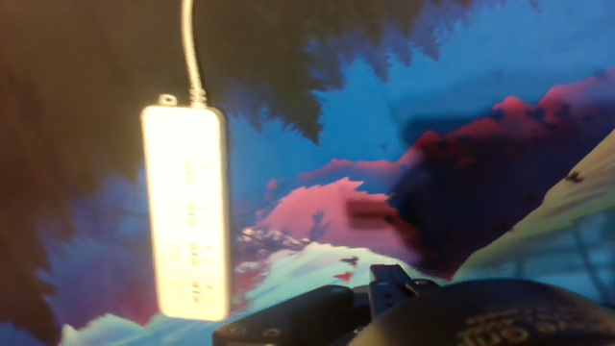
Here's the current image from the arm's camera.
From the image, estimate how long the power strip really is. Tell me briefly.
It comes to about 0.218 metres.
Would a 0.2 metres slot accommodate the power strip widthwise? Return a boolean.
True
